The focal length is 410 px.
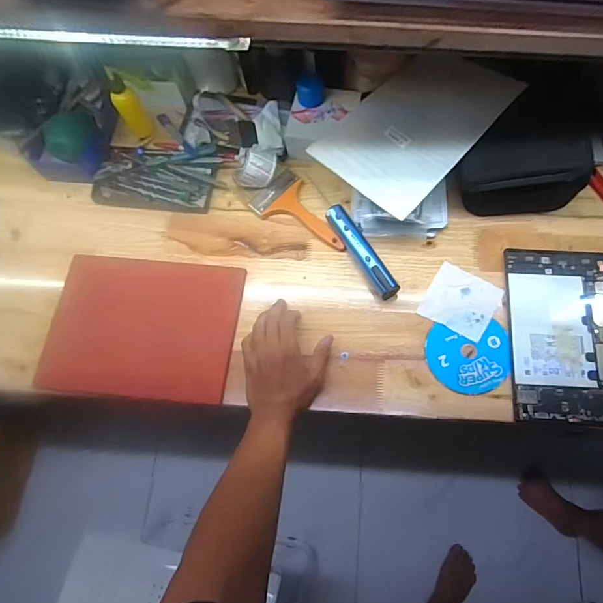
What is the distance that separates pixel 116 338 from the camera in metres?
0.594

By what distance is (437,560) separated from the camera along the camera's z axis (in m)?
0.996

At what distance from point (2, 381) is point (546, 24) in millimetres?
717

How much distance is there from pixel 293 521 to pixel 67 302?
79.9cm

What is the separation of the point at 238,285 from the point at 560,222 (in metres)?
0.484

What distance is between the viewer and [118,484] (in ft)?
3.824

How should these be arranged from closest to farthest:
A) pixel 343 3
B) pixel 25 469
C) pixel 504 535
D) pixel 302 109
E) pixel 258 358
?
pixel 343 3 → pixel 258 358 → pixel 302 109 → pixel 504 535 → pixel 25 469

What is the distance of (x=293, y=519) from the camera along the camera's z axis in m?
1.072

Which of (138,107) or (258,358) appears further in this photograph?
(138,107)

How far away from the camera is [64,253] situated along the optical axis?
0.662 m

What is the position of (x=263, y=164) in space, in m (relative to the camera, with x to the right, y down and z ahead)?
(-0.048, -0.192, 0.634)

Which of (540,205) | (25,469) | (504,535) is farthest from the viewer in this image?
(25,469)

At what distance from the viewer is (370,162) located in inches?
22.64

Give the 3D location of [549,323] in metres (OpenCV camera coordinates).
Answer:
(0.336, 0.031, 0.522)

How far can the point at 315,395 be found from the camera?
526mm

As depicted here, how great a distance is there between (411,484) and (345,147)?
3.017 feet

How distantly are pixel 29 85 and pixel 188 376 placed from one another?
0.504 meters

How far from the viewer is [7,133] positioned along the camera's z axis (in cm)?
67.6

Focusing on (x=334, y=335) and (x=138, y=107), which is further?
(x=138, y=107)

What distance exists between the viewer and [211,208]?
66.1 cm

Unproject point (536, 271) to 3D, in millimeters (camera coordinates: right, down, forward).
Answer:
(337, -41, 560)

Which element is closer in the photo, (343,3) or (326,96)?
(343,3)

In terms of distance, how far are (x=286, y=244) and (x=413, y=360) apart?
0.250m
